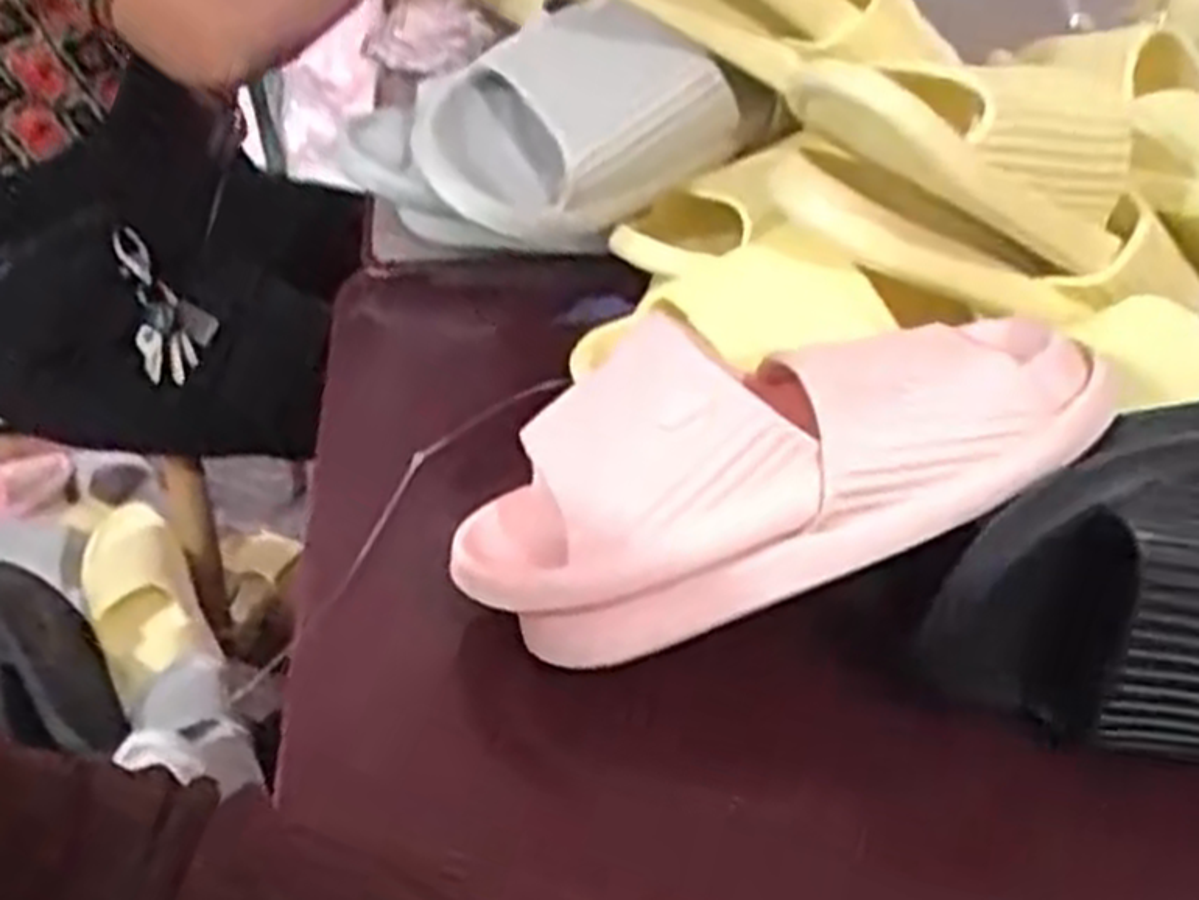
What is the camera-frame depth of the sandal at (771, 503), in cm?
44.0
